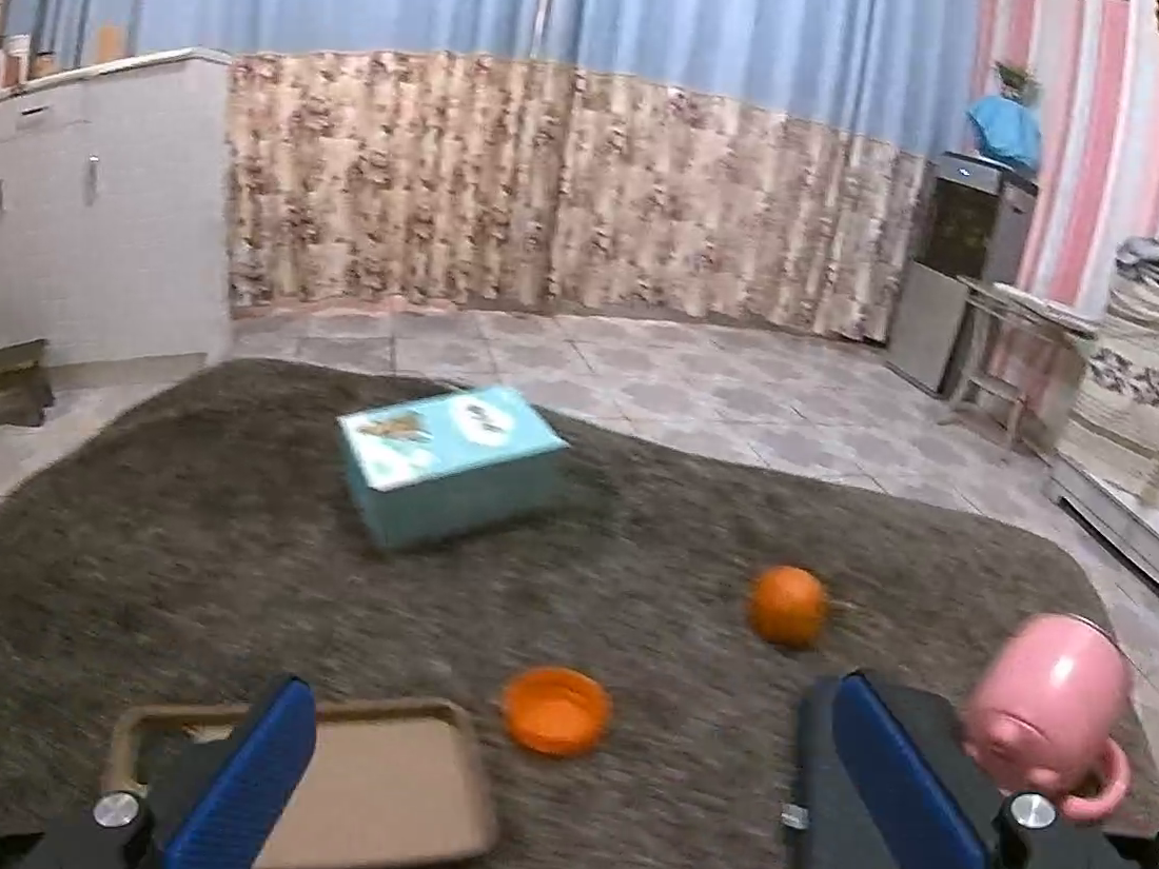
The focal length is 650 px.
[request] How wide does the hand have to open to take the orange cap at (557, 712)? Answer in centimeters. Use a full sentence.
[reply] For the orange cap at (557, 712), the width is 4.6 cm.
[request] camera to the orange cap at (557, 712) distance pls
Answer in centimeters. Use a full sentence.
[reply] The depth of the orange cap at (557, 712) is 26.0 cm.
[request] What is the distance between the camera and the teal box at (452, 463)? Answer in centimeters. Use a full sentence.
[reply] The camera sees the teal box at (452, 463) at a depth of 32.9 cm.
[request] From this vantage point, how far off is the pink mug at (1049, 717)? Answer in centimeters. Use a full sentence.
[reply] The pink mug at (1049, 717) appears at a camera distance of 20.8 cm.
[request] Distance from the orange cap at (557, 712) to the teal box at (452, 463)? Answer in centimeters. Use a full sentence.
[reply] Taking depth into account, the teal box at (452, 463) and the orange cap at (557, 712) are 13.8 cm apart.
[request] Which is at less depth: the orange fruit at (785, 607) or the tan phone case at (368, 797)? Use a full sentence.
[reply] Comparing how far the orange fruit at (785, 607) and the tan phone case at (368, 797) are from the camera, the nearer is the tan phone case.
